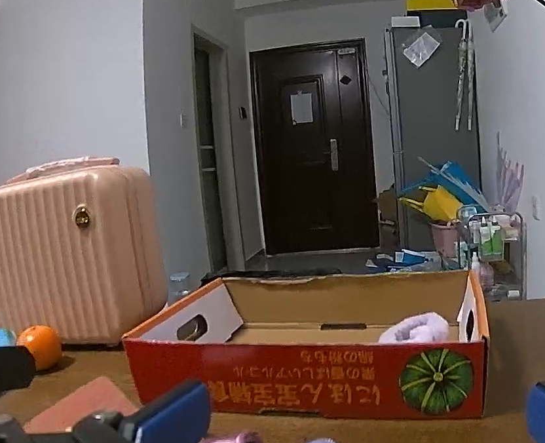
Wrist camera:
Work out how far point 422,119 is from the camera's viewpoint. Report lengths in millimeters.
Approx. 2966mm
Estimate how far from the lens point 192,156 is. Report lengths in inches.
Approx. 142.8in
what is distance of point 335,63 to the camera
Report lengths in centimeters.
Approx. 477.6cm
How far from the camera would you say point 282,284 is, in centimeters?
Approx. 62.4cm
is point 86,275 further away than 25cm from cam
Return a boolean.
True
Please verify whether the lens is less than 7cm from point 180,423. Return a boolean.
False
